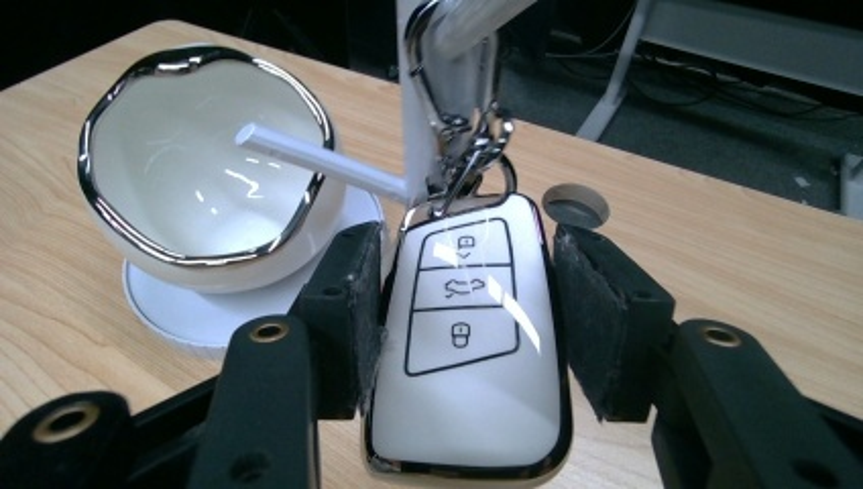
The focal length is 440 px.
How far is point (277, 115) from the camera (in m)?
0.261
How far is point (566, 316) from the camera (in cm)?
9.7
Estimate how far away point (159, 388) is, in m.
0.242
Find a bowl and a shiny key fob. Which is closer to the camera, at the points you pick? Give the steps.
Bowl: at (216, 216), depth ≈ 27.9 cm
Shiny key fob: at (469, 420), depth ≈ 7.9 cm
Depths: 7.9 < 27.9
Closer: shiny key fob
